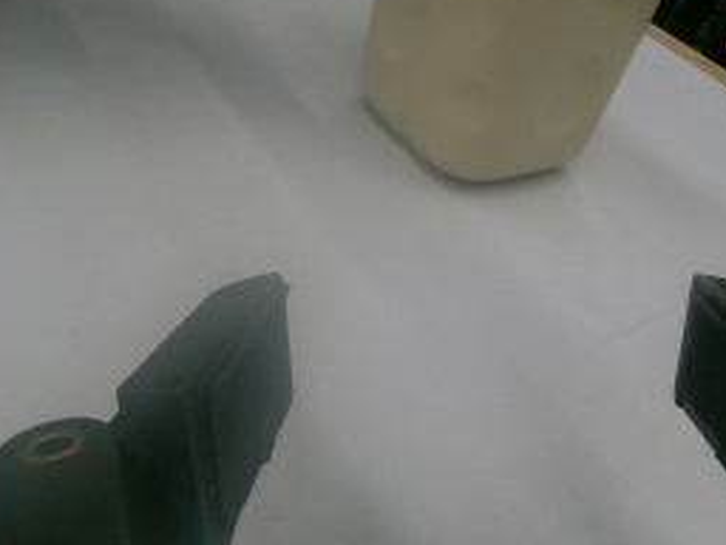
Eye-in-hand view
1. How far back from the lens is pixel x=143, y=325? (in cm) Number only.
16.3
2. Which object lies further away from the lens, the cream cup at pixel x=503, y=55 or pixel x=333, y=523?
cream cup at pixel x=503, y=55
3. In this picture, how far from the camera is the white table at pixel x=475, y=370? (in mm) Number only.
171
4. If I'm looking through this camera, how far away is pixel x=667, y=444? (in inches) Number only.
6.4
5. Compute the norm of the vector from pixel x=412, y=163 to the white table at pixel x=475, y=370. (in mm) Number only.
101
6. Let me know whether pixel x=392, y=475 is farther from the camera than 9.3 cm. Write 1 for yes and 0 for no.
1
